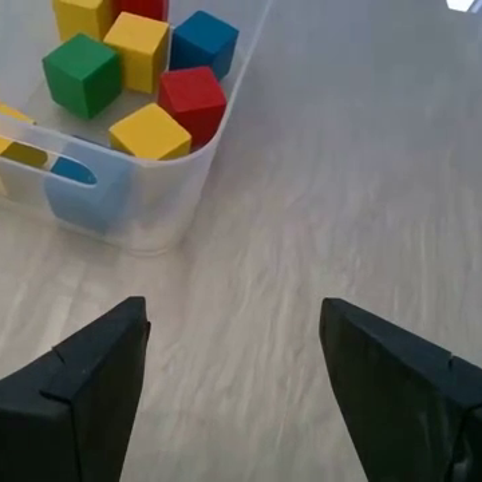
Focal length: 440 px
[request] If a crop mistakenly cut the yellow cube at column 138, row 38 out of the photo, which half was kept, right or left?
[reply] Right
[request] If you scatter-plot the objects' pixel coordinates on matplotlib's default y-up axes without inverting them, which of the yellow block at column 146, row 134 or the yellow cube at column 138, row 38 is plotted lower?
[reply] The yellow cube
